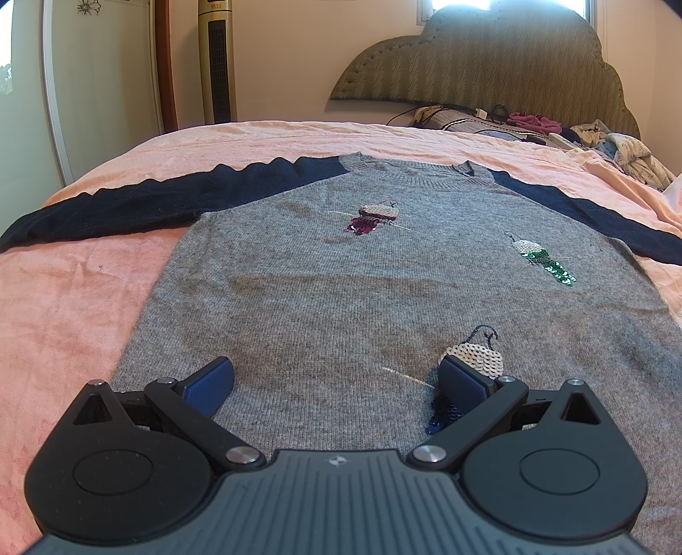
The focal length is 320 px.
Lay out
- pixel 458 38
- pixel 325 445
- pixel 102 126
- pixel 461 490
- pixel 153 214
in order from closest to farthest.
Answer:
pixel 461 490 < pixel 325 445 < pixel 153 214 < pixel 102 126 < pixel 458 38

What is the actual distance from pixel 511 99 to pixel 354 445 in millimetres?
1684

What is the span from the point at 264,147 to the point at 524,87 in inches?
57.48

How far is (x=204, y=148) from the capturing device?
0.46m

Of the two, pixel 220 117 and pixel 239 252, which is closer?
pixel 239 252

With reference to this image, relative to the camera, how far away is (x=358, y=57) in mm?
1103

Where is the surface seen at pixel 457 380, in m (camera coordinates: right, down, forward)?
(0.049, 0.038, 0.118)

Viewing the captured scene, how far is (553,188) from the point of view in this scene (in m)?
0.36

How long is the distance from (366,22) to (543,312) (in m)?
1.40

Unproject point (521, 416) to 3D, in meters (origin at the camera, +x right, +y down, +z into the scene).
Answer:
(0.057, 0.040, 0.081)

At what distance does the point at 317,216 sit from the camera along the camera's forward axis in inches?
10.56

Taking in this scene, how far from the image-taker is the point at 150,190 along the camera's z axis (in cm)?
30.8

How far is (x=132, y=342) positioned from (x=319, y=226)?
16.4 centimetres

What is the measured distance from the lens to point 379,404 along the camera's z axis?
0.13 metres

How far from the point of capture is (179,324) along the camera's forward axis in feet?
0.54

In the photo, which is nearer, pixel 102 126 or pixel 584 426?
pixel 584 426

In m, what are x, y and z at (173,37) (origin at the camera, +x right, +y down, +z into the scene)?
(-0.730, -1.108, 0.963)

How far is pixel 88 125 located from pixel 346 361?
1074 millimetres

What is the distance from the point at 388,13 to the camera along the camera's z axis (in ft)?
3.22

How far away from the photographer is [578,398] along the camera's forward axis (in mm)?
71

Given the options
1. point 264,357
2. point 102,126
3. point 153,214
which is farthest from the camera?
point 102,126

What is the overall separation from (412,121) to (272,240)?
1224mm

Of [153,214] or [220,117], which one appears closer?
[153,214]
